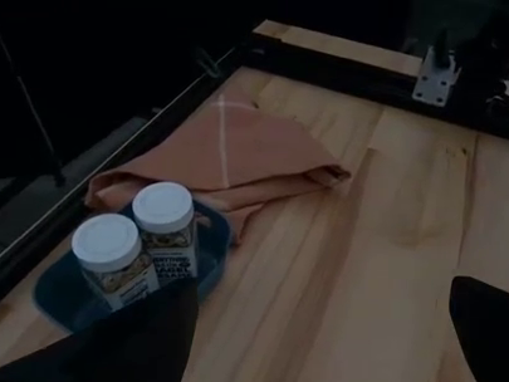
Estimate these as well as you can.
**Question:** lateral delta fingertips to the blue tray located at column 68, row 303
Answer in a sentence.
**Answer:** The left/right displacement of the blue tray located at column 68, row 303 relative to the tool tip is 201 millimeters to the left.

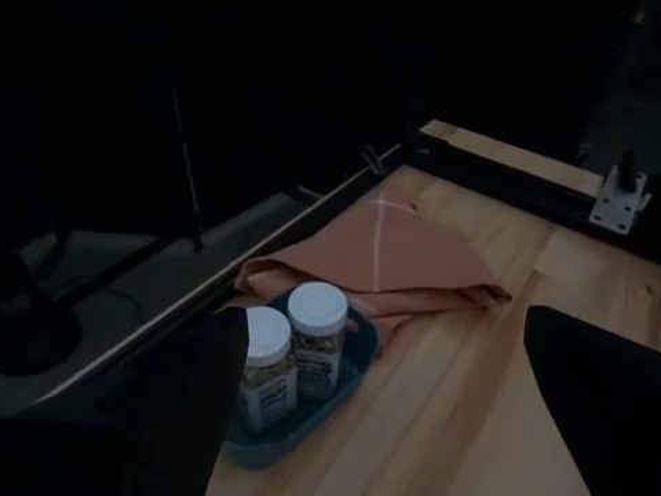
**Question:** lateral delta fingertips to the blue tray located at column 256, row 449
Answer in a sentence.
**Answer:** The left/right displacement of the blue tray located at column 256, row 449 relative to the tool tip is 76 millimeters to the left.

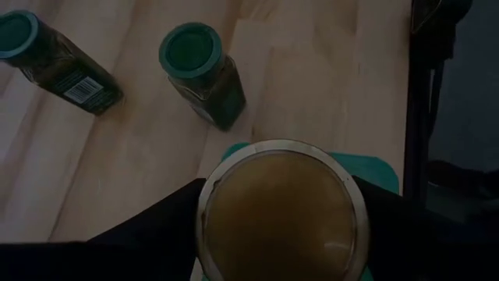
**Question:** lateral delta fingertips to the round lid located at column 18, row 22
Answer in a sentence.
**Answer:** The left/right displacement of the round lid located at column 18, row 22 relative to the tool tip is 198 millimeters to the left.

